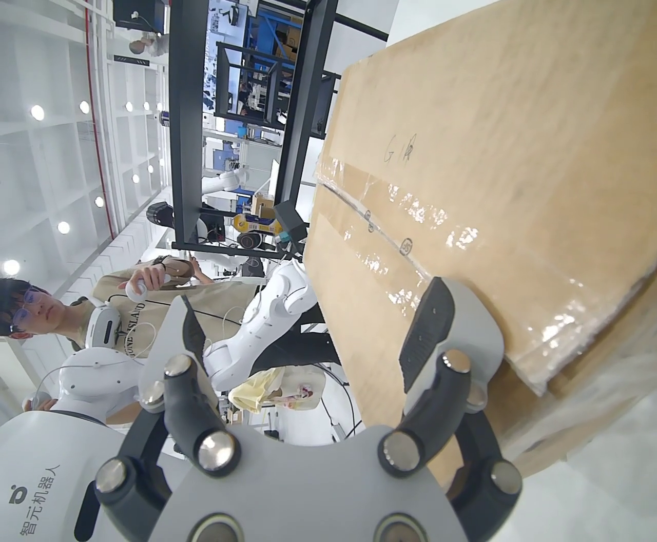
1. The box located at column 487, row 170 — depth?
~109 millimeters.
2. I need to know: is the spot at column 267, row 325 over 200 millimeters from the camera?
Yes.
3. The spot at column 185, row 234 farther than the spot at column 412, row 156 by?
~614 millimeters.
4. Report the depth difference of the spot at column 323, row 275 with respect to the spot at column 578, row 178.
~213 millimeters.
